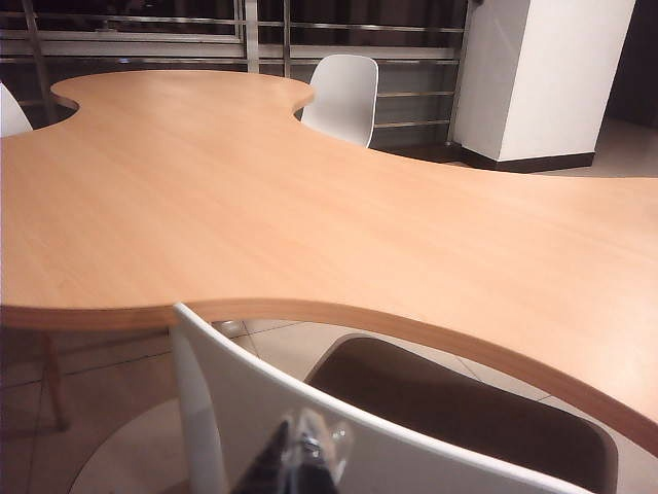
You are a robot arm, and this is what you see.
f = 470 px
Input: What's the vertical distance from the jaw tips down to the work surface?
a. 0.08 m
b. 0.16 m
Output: b. 0.16 m
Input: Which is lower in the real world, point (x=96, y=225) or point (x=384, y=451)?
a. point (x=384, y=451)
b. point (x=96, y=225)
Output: b. point (x=96, y=225)
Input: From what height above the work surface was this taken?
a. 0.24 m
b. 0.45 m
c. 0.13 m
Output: a. 0.24 m
